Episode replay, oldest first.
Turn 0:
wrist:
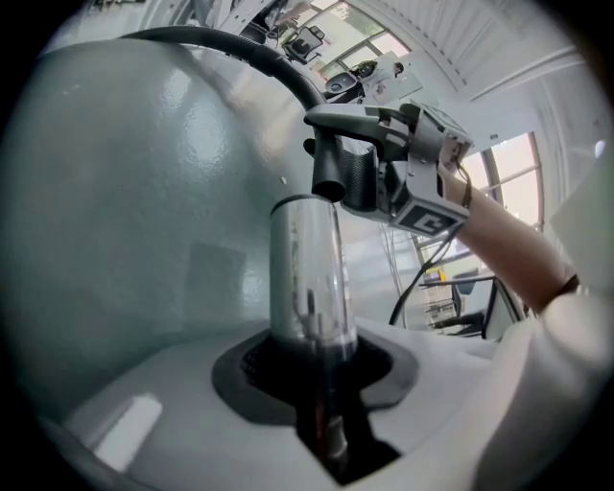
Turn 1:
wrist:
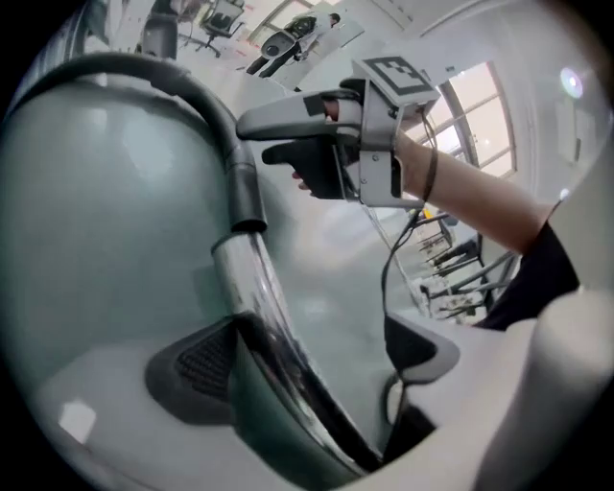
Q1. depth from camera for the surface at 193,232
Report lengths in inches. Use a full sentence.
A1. The camera sees the surface at 193,232 at a depth of 3.8 in.

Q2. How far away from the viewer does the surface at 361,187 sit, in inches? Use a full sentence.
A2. The camera is separated from the surface at 361,187 by 5.2 in.

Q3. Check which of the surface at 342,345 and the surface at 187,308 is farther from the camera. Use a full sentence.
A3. Looking at the surface at 342,345 and the surface at 187,308, the one further back is the surface at 342,345.

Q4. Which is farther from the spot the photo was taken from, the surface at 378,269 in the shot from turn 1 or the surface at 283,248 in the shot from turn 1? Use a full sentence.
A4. Between the surface at 378,269 in the shot from turn 1 and the surface at 283,248 in the shot from turn 1, the more distant from the lens is the surface at 378,269 in the shot from turn 1.

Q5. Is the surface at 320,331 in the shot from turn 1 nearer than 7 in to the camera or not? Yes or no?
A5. yes

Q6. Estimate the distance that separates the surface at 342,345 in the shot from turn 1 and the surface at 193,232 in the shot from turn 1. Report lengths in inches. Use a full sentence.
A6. The surface at 342,345 in the shot from turn 1 and the surface at 193,232 in the shot from turn 1 are 8.0 in apart.

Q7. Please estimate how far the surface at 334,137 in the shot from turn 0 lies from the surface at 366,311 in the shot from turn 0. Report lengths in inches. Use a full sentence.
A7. The estimated distance from the surface at 366,311 in the shot from turn 0 to the surface at 334,137 in the shot from turn 0 is 10.5 in.

